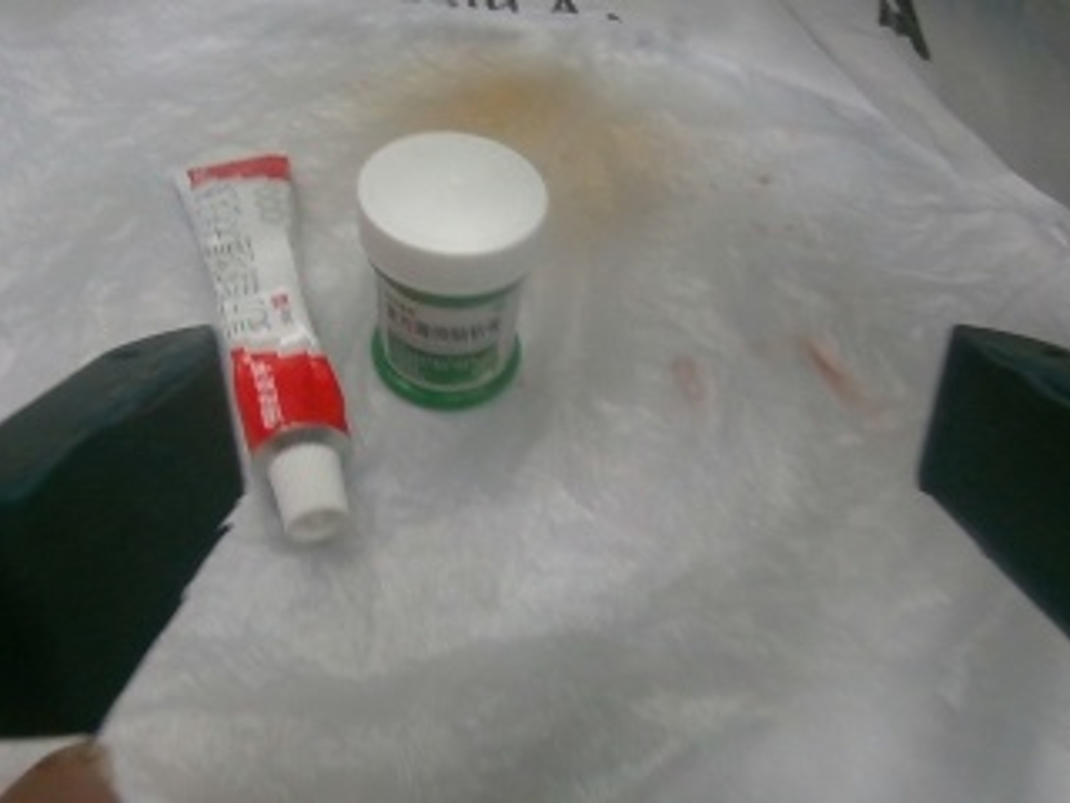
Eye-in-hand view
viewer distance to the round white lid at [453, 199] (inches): 6.0
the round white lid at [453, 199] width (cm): 3.9
